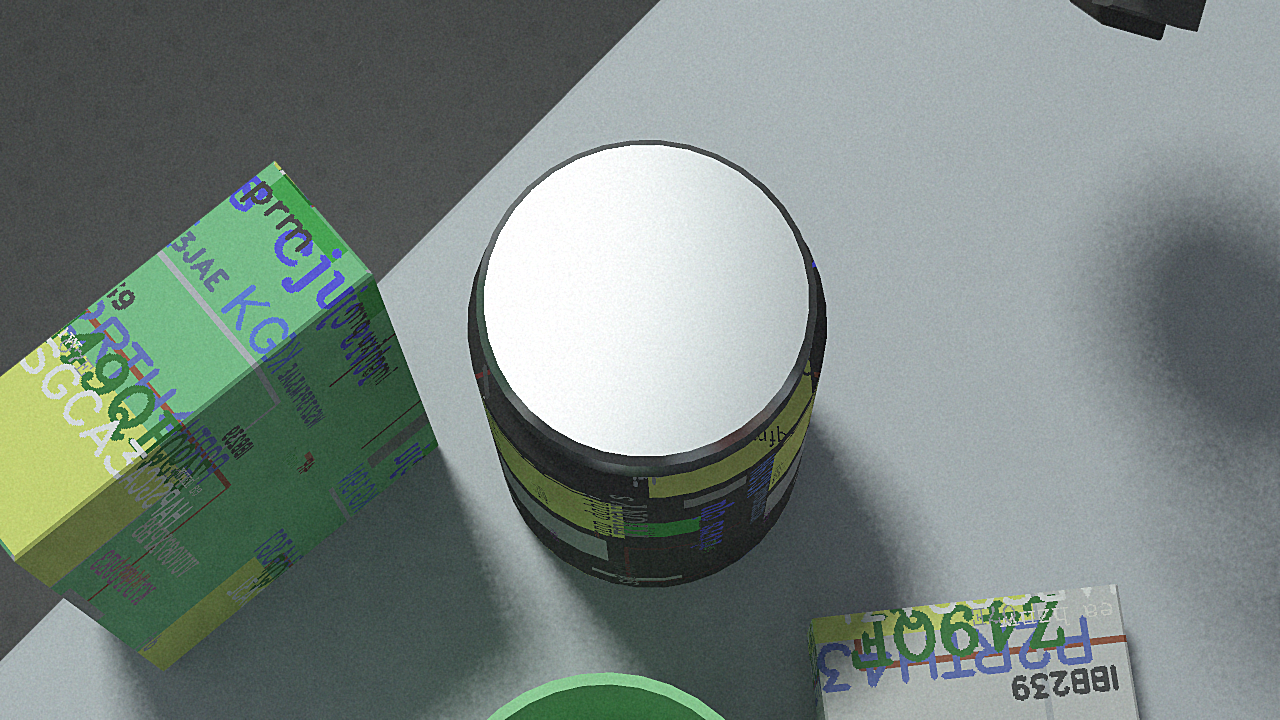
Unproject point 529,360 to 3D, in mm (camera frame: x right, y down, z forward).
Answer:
(-25, 0, 584)

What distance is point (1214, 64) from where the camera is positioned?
0.758 metres

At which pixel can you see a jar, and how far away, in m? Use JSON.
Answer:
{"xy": [648, 359], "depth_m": 0.583}

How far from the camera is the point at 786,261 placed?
0.589m

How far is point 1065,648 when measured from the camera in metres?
0.682

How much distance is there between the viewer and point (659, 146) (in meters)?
0.597

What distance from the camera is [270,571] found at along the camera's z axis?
0.709 meters

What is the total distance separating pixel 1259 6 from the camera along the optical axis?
0.763 m

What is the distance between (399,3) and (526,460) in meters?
0.977

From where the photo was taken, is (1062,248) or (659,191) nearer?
(659,191)

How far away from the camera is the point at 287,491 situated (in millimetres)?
657

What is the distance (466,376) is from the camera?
28.95 inches

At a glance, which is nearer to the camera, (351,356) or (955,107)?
(351,356)

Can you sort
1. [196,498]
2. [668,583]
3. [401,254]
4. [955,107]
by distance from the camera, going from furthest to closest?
[401,254], [955,107], [668,583], [196,498]

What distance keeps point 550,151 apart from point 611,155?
15.9 cm

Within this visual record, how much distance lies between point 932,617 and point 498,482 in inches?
5.17

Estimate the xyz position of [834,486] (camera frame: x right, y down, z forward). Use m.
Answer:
(0.056, 0.036, 0.726)

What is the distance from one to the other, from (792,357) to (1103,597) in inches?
5.95
